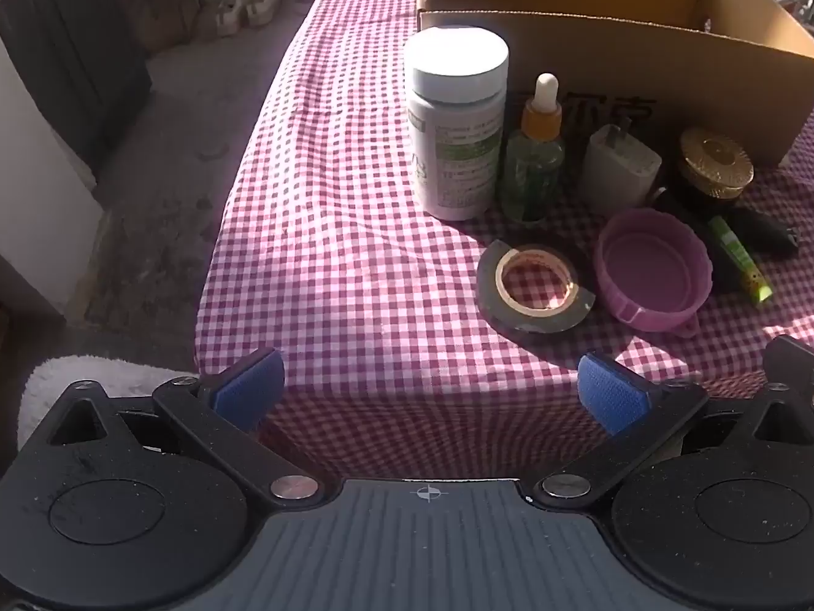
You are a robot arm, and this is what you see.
(1) Grasp planning: width of the white jar? Use a full sentence.
Solution: From the image, the width of the white jar is estimated at 4.6cm.
(2) Can you tell me whether the white jar or the white charger is closer to the camera? Use a full sentence.
Solution: The nearer to the camera, of the white jar and the white charger, is the white jar.
(3) Not the pixel distance, the real one: how far is the white charger seen at [621, 166] from the white jar seen at [454, 66]? Use a full sentence.
Solution: Measured point to point, the white charger seen at [621, 166] and the white jar seen at [454, 66] are 10.8cm apart.
